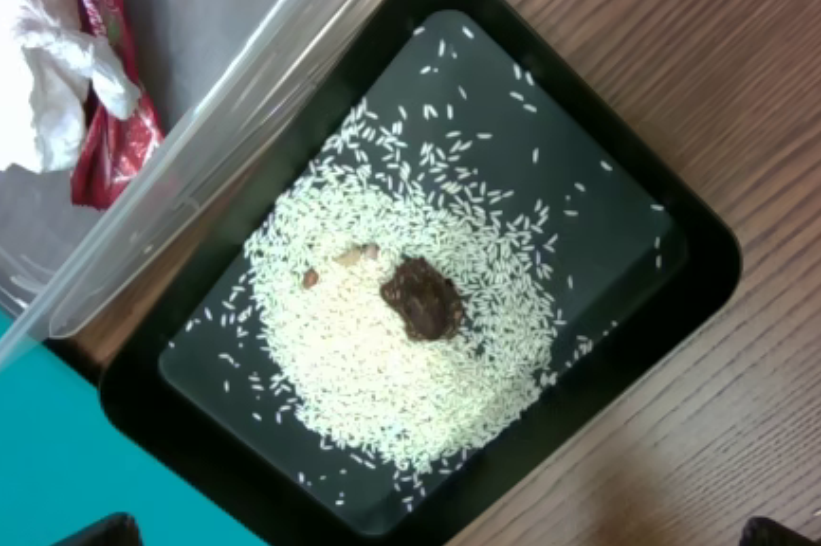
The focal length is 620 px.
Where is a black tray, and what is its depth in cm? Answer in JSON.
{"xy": [355, 537], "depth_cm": 36.6}
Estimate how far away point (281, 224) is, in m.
0.31
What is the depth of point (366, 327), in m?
0.32
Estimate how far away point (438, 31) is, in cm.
27.2
